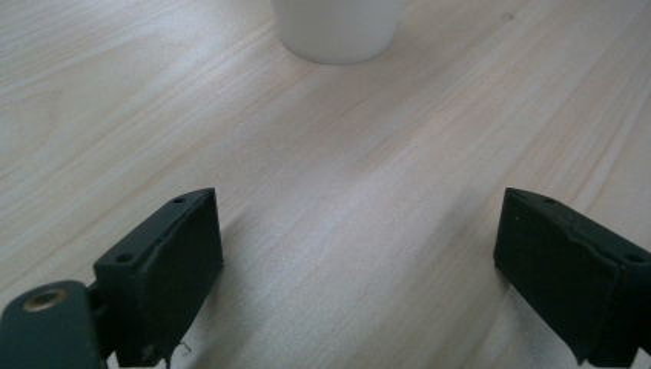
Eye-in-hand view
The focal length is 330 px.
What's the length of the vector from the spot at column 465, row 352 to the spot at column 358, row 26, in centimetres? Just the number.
11.9

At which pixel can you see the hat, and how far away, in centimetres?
No hat in this image

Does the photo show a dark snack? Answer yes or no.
No

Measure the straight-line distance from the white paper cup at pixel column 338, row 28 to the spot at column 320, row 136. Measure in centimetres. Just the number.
4.5

